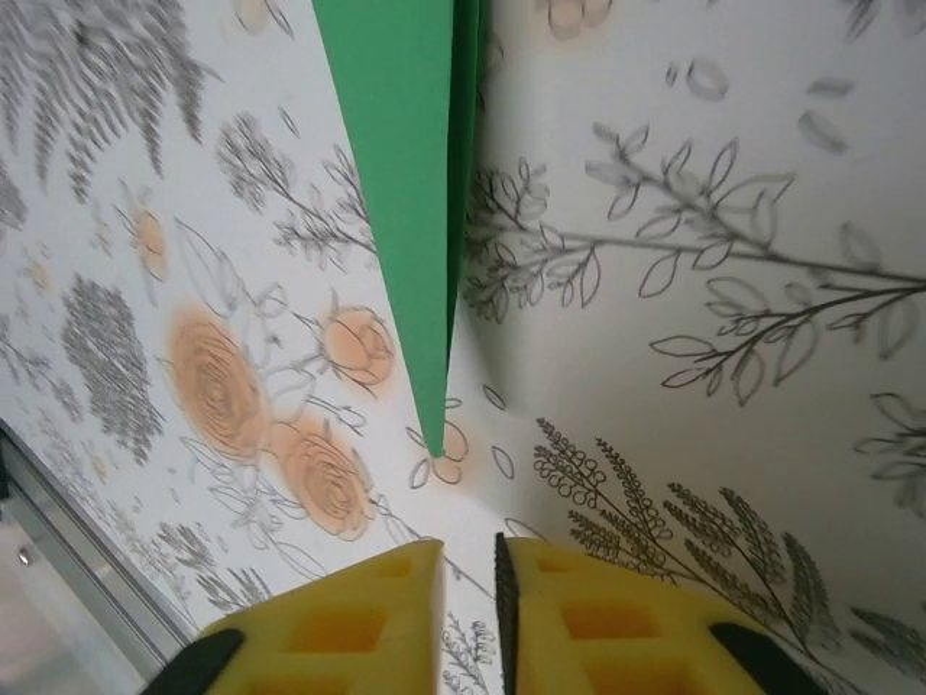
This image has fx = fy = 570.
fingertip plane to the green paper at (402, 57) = 1.7cm.
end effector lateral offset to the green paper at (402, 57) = 1.0cm left.
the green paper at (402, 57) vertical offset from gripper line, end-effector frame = 7.5cm up.
